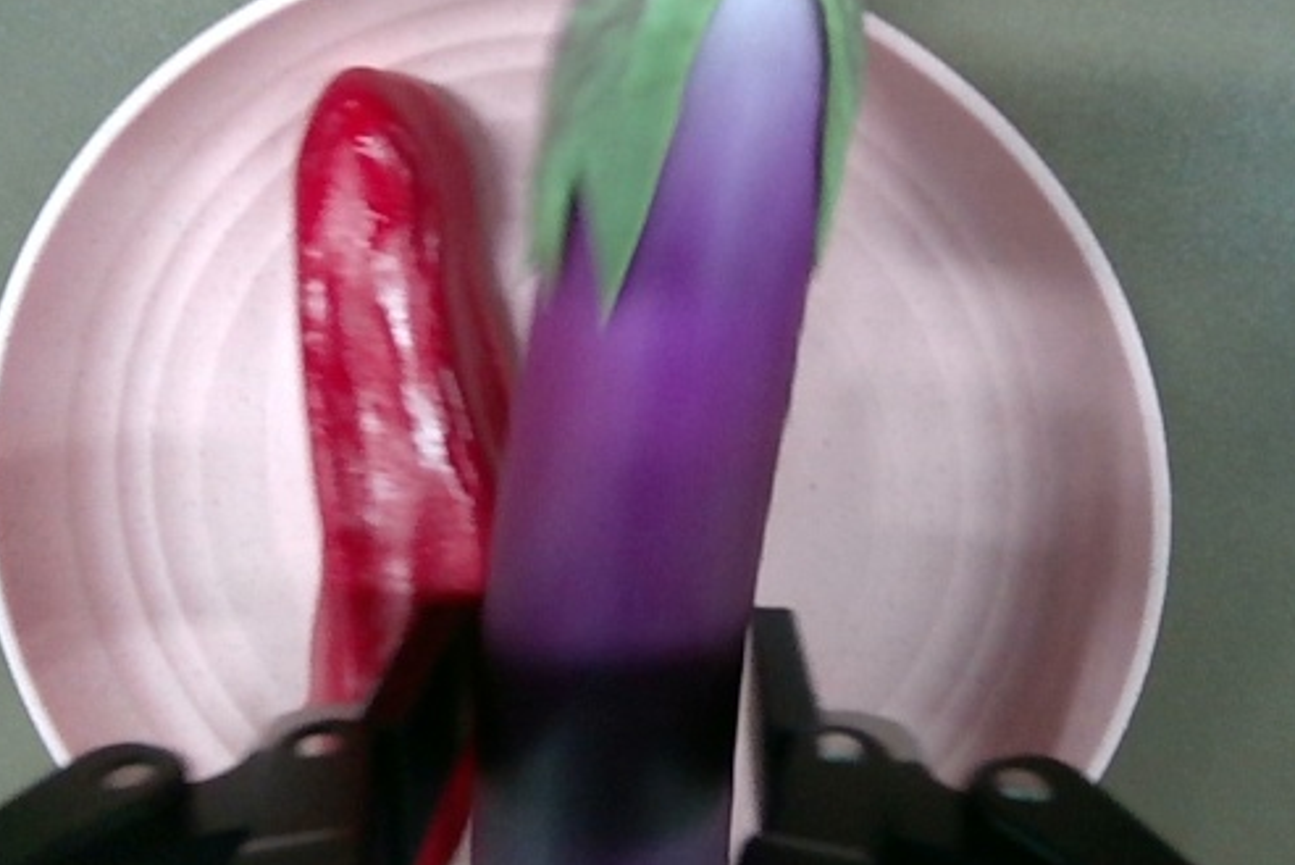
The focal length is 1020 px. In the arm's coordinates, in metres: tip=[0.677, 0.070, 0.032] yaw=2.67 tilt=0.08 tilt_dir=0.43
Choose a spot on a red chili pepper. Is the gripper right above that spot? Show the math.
Red chili pepper: at (384, 440)
Spot straight below the gripper: (603, 701)
Error right in the picture ≈ -0.032 m
Error up in the picture ≈ 0.044 m
Picture right, in the arm's axes = (cos(yaw), sin(yaw)) = (cos(2.67), sin(2.67)) = (-0.891, 0.454)
Picture up, in the arm's axes = (-sin(yaw), cos(yaw)) = (-0.454, -0.891)
Move = error right * picture right + error up * picture up = -0.032 * (-0.891, 0.454) + 0.044 * (-0.454, -0.891) = (0.009, -0.054) m
Target = tip + move = (0.677, 0.070) + (0.009, -0.054) = (0.686, 0.016) m
Distance to move = sqrt(0.009^2 + (-0.054)^2) = 0.055 m
Lined up (within 0.02 m)? 0.055 >= 0.02, so no
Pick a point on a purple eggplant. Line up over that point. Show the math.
Purple eggplant: at (660, 385)
Spot straight below the gripper: (603, 701)
Error right in the picture ≈ 0.013 m
Error up in the picture ≈ 0.060 m
Picture right, in the arm's axes = (cos(yaw), sin(yaw)) = (cos(2.67), sin(2.67)) = (-0.891, 0.454)
Picture up, in the arm's axes = (-sin(yaw), cos(yaw)) = (-0.454, -0.891)
Move = error right * picture right + error up * picture up = 0.013 * (-0.891, 0.454) + 0.060 * (-0.454, -0.891) = (-0.039, -0.048) m
Target = tip + move = (0.677, 0.070) + (-0.039, -0.048) = (0.638, 0.022) m
Distance to move = sqrt((-0.039)^2 + (-0.048)^2) = 0.062 m
Already lined up (within 0.02 m)? 0.062 >= 0.02, so no
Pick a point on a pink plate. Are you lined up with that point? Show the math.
Pink plate: at (975, 466)
Spot straight below the gripper: (603, 701)
Error right in the picture ≈ 0.064 m
Error up in the picture ≈ 0.033 m
Picture right, in the arm's axes = (cos(yaw), sin(yaw)) = (cos(2.67), sin(2.67)) = (-0.891, 0.454)
Picture up, in the arm's axes = (-sin(yaw), cos(yaw)) = (-0.454, -0.891)
Move = error right * picture right + error up * picture up = 0.064 * (-0.891, 0.454) + 0.033 * (-0.454, -0.891) = (-0.072, 0.000) m
Target = tip + move = (0.677, 0.070) + (-0.072, 0.000) = (0.605, 0.070) m
Distance to move = sqrt((-0.072)^2 + 0.000^2) = 0.072 m
Lined up (within 0.02 m)? 0.072 >= 0.02, so no
